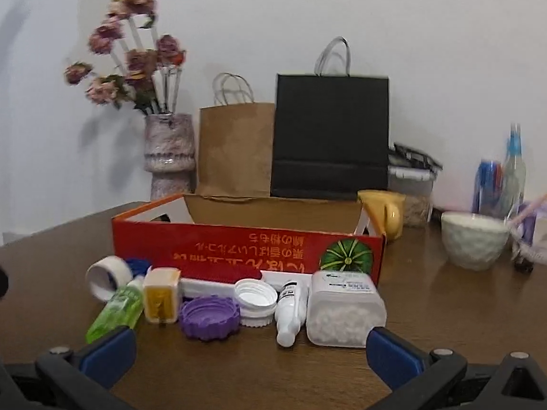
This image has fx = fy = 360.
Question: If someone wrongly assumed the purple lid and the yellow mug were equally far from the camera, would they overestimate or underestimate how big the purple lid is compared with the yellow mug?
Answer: Overestimate.

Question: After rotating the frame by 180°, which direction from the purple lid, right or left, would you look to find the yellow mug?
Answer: Left.

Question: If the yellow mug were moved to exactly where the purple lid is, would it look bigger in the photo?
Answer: Yes.

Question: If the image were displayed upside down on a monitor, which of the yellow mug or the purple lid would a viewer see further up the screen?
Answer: The purple lid.

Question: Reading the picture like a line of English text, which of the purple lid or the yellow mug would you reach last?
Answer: The yellow mug.

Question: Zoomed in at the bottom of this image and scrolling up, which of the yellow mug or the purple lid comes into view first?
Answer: The purple lid.

